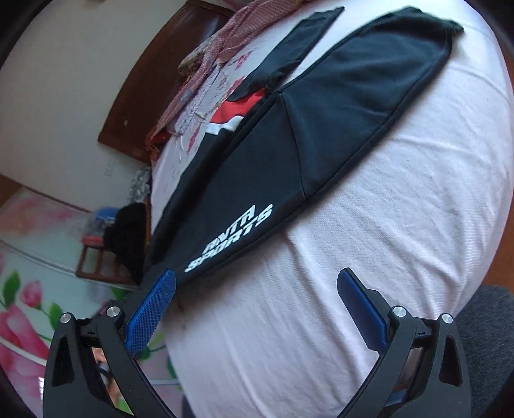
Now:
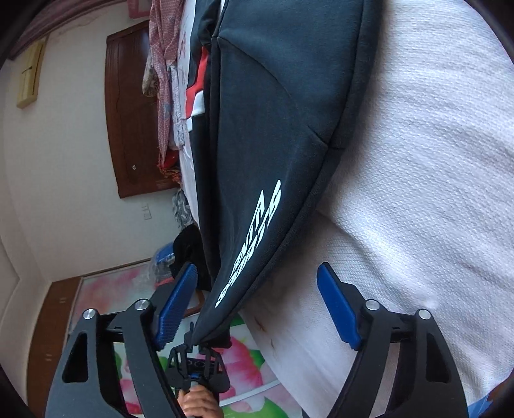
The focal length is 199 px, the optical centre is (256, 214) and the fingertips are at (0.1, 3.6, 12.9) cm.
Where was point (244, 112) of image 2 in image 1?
[262, 152]
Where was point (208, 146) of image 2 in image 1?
[218, 155]
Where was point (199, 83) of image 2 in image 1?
[243, 109]
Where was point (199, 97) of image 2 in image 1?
[237, 120]
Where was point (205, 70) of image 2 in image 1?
[253, 104]
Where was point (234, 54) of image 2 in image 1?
[281, 115]
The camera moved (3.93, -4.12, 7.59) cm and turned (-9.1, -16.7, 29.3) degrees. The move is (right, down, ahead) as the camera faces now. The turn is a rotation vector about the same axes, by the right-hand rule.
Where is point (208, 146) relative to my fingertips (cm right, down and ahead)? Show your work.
Same point in image 1: (218, 155)
Lens distortion: small
Corrected for the turn = (218, 155) rotated by (9.1, 16.7, -29.3) degrees = (241, 135)
Disparity in x = 241 - 208 = 33 px
Pixels from centre = 241 - 256 = -15 px
Depth = (focal length * move right - pixels from centre * move ahead) / disparity = (199 * 3.93 - (-15) * 7.59) / 33 = (782.07 - (-113.85)) / 33 = 895.92 / 33 = 27.1 cm
Right of the camera ~ -7.1 cm
Down from the camera ~ -9.9 cm
Offset = (right, down, depth) - fingertips = (-7.1, -9.9, 27.1) - (0.1, 3.6, 12.9) = (-7.2, -13.5, 14.2) cm
Would closing now pinch that exact spot? no
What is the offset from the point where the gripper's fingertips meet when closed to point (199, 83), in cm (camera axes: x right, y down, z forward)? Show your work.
Same point in image 1: (243, 109)
Lens distortion: too large to triangulate
Depth ~ 21.7 cm
Right of the camera ~ -7.8 cm
Down from the camera ~ -17.7 cm
Offset = (right, down, depth) - fingertips = (-7.8, -17.7, 21.7) - (0.1, 3.6, 12.9) = (-7.9, -21.3, 8.8) cm
Would closing now pinch that exact spot? no
